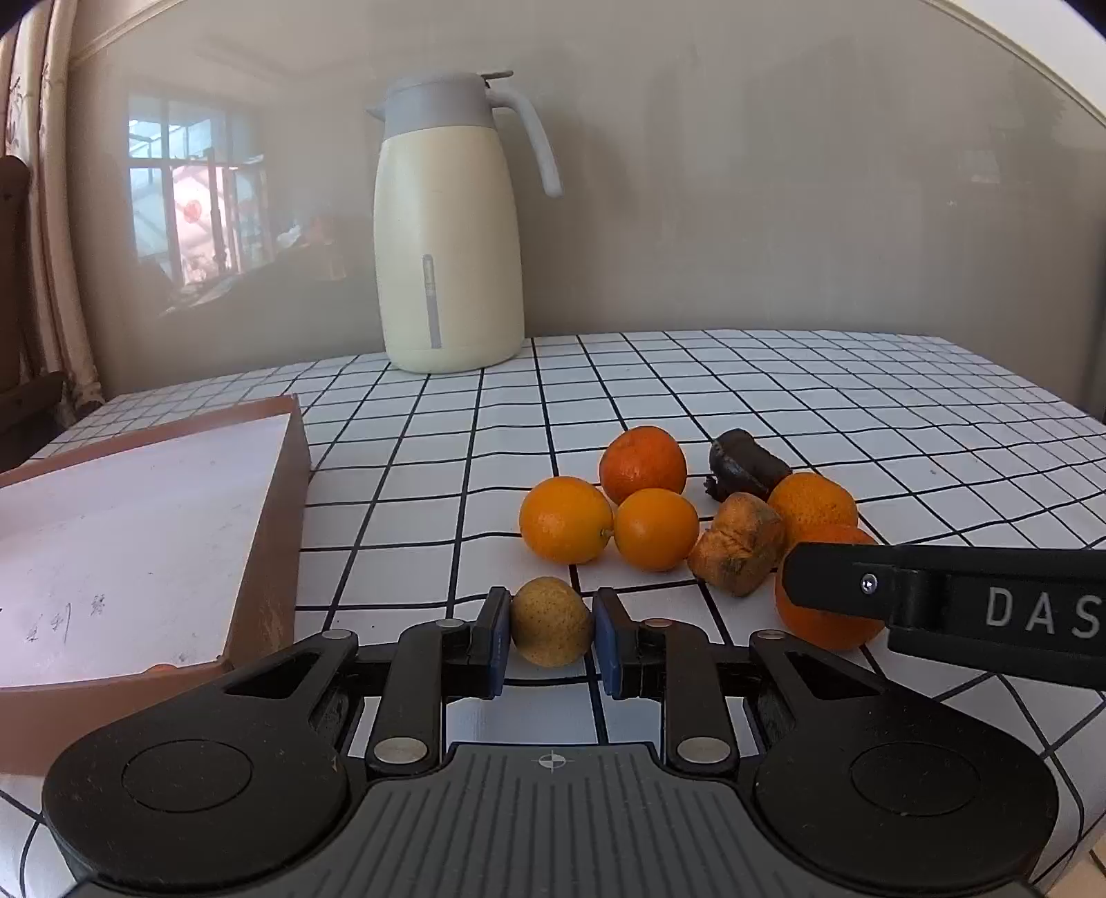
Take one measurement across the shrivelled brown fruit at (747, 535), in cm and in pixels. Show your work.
Physical size: about 3.3 cm
Endpoints: (714, 585), (768, 506)
Apparent size = sqrt((768 - 714)^2 + (585 - 506)^2) = 96 px
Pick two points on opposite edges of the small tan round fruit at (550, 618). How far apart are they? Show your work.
Physical size: about 2.6 cm
Endpoints: (550, 577), (550, 666)
Apparent size = 666 - 577 = 89 px
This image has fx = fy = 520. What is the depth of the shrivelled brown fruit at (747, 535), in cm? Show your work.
Depth = focal length * physical size / apparent size = 520 * 3.3 / 96 = 17.9 cm
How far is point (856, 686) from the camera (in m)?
0.074
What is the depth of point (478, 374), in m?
0.431
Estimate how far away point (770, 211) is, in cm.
50.4
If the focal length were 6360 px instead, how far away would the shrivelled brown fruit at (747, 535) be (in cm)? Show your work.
Depth = focal length * physical size / apparent size = 6360 * 3.3 / 96 = 218.6 cm
